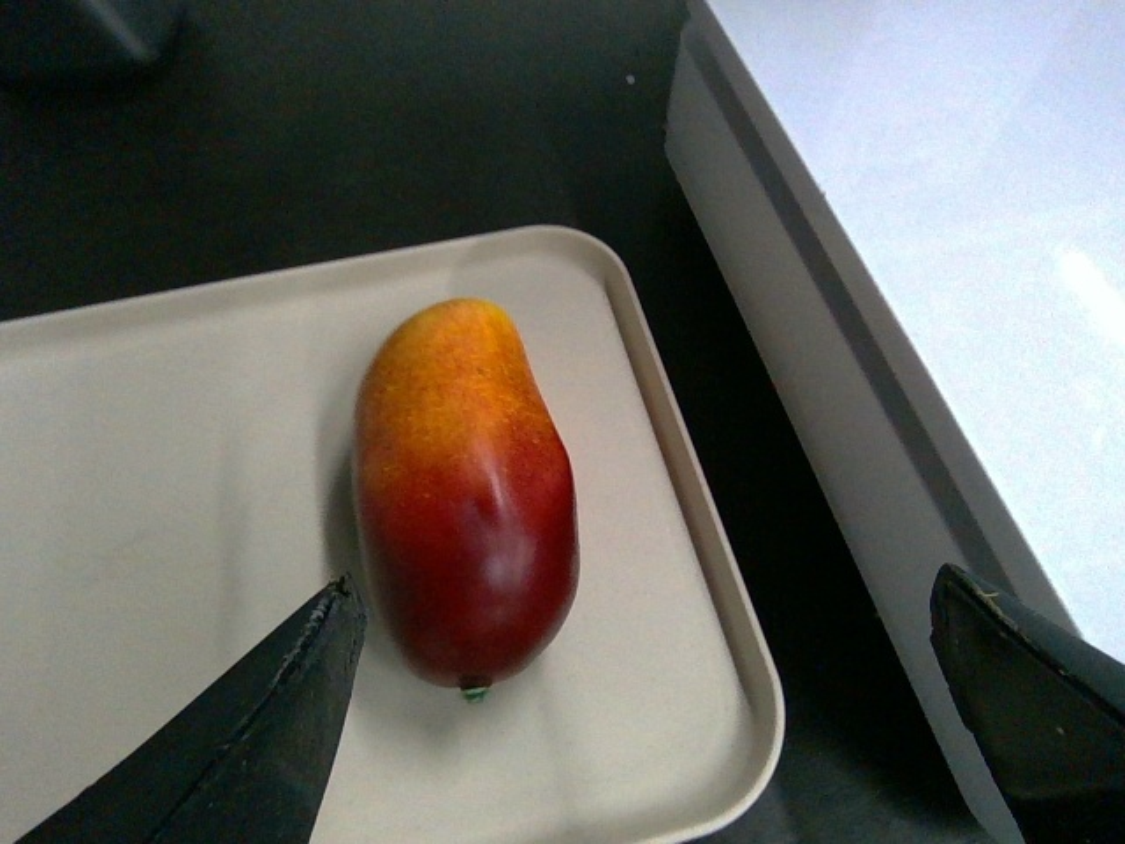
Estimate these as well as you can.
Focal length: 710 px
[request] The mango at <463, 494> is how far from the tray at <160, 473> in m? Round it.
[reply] The distance separating the tray at <160, 473> and the mango at <463, 494> is roughly 0.13 metres.
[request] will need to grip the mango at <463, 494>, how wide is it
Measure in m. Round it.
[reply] The physical width of the mango at <463, 494> comes out to 0.06 metres.
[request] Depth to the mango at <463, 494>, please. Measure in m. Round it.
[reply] The picture puts the mango at <463, 494> at a depth of 0.18 metres.
